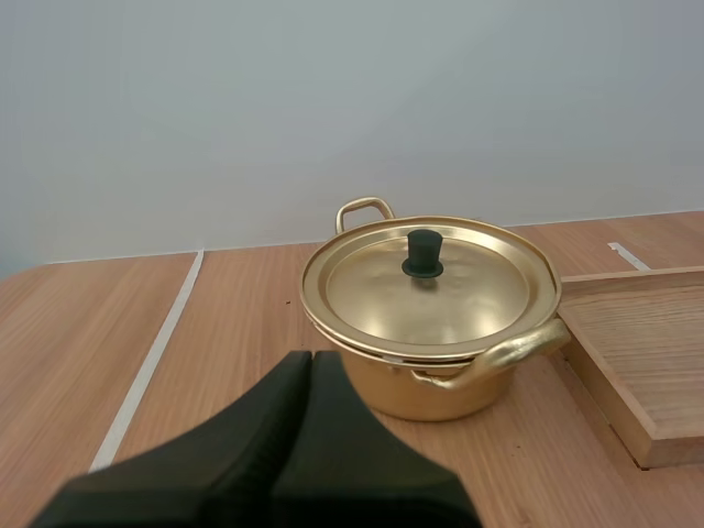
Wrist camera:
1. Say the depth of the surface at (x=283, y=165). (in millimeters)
around 445 millimeters
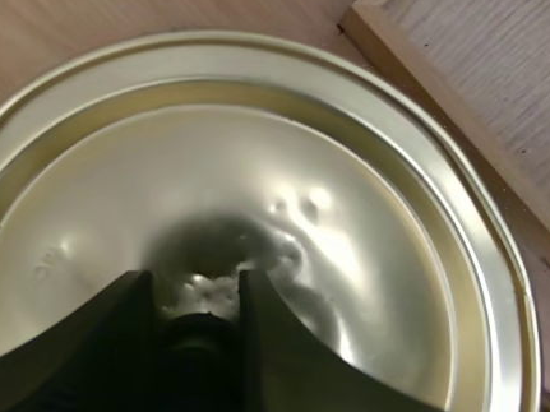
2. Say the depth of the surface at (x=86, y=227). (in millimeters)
around 139 millimeters
